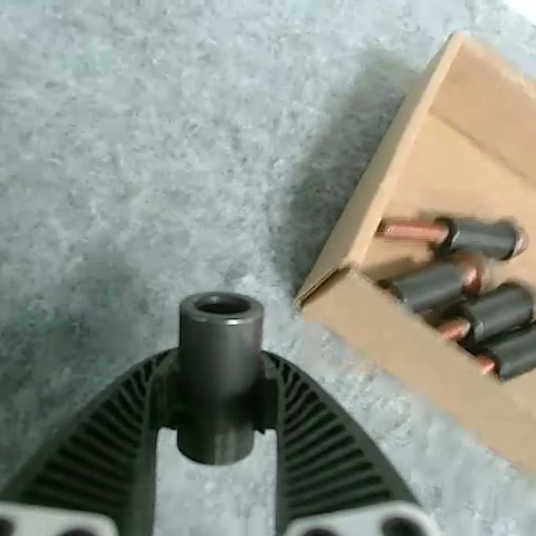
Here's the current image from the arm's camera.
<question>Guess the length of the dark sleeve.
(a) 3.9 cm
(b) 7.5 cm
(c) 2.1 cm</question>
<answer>a</answer>
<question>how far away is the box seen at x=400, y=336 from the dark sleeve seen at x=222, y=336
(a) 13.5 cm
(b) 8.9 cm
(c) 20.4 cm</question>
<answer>b</answer>
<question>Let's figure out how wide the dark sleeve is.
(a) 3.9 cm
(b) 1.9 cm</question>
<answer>b</answer>
